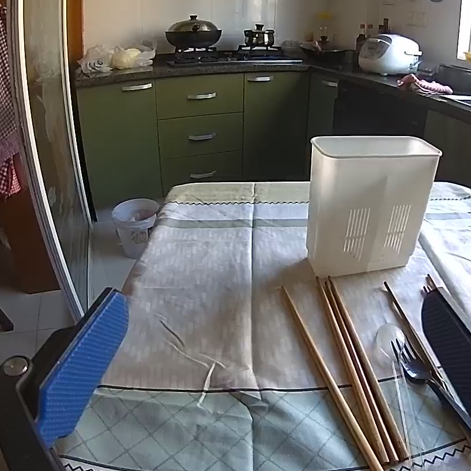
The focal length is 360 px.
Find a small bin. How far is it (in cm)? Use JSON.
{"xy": [370, 184], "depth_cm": 36.0}
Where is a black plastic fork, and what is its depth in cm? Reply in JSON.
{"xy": [415, 371], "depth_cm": 28.4}
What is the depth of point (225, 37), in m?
2.15
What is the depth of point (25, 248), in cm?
116.5
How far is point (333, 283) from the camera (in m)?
0.40
